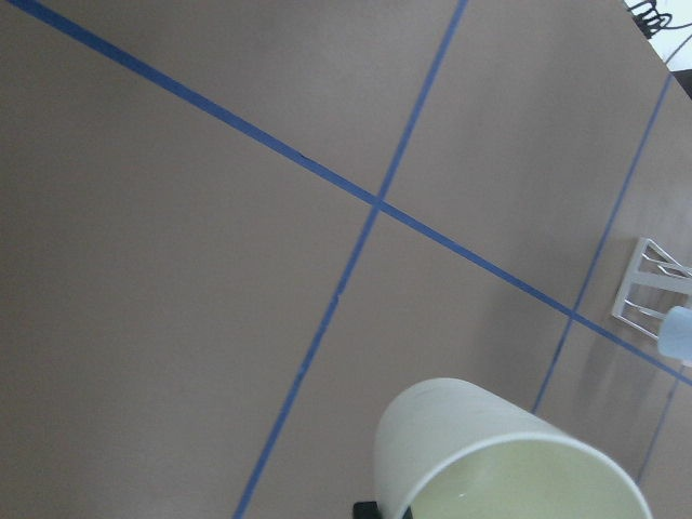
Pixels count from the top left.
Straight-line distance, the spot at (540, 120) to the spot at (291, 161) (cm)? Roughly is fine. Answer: 33 cm
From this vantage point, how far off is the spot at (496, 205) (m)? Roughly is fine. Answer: 0.59 m
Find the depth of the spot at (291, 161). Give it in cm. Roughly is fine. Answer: 45 cm
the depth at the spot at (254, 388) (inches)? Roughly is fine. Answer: 18 in
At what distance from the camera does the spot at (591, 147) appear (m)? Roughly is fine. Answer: 0.66 m
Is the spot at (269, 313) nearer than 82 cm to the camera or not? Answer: yes
